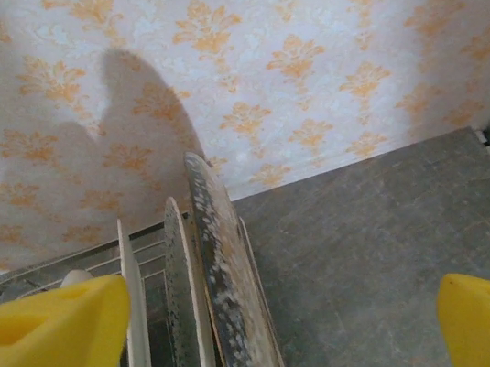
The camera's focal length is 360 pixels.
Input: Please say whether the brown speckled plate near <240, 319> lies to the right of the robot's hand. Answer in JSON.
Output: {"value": false}
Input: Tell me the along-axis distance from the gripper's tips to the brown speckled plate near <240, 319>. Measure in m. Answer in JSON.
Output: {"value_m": 0.060}
